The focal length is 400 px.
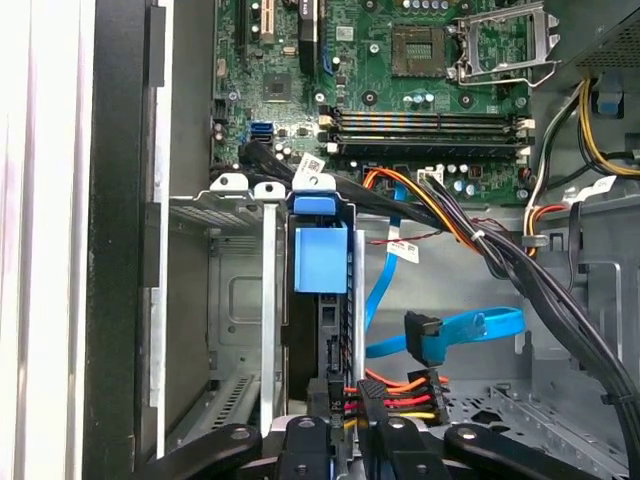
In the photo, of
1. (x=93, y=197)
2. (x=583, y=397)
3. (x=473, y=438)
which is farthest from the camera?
(x=583, y=397)

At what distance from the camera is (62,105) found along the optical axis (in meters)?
0.321

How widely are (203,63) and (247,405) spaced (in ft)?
0.747

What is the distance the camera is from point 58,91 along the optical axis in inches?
12.65

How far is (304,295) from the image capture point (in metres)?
0.163

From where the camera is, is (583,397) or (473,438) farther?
(583,397)

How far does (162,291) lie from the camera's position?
0.149m

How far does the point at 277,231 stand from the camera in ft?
0.546

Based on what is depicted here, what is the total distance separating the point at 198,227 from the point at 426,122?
185 millimetres

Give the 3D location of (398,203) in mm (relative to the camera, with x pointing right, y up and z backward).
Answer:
(50, 25, -245)

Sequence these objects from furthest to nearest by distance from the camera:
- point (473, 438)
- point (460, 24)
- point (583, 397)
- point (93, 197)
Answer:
point (460, 24) > point (583, 397) > point (93, 197) > point (473, 438)

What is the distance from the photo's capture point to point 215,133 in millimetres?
293

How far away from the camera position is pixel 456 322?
0.192m

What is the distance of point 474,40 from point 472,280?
0.188 metres

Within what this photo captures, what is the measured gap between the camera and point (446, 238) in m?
0.322

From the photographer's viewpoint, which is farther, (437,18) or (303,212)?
(437,18)

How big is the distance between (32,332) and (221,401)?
18.4cm

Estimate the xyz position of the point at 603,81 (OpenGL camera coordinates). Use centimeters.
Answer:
(21.9, 12.5, -30.0)

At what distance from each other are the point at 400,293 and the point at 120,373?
0.737 feet

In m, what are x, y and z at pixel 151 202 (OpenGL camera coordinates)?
(-0.062, 0.016, -0.148)

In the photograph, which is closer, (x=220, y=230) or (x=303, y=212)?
(x=303, y=212)

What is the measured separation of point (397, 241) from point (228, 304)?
0.143 meters

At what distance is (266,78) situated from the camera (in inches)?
11.98
